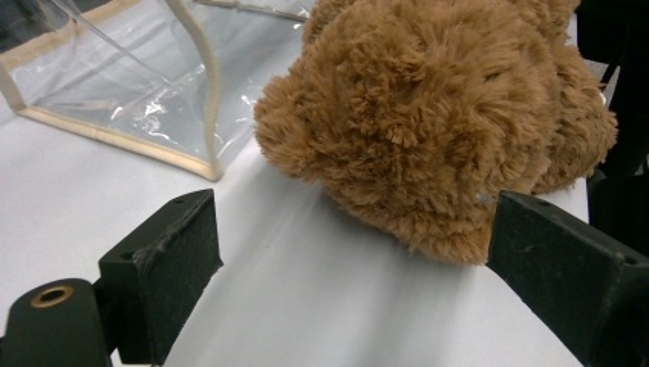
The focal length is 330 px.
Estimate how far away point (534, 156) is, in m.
0.13
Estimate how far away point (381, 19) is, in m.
0.14
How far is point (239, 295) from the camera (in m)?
0.19
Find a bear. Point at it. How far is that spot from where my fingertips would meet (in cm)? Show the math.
Where the fingertips would meet: at (352, 205), depth ≈ 11.4 cm
Bear: at (414, 115), depth ≈ 12.2 cm
Forward = object depth - fingertip depth = 12.2 - 11.4 = 0.8 cm
Right of the fingertips ≈ 2.3 cm
Down from the fingertips ≈ -3.3 cm
Distance = √(forward² + right² + down²) = √(0.8² + 2.3² + (-3.3)²) = 4.1 cm
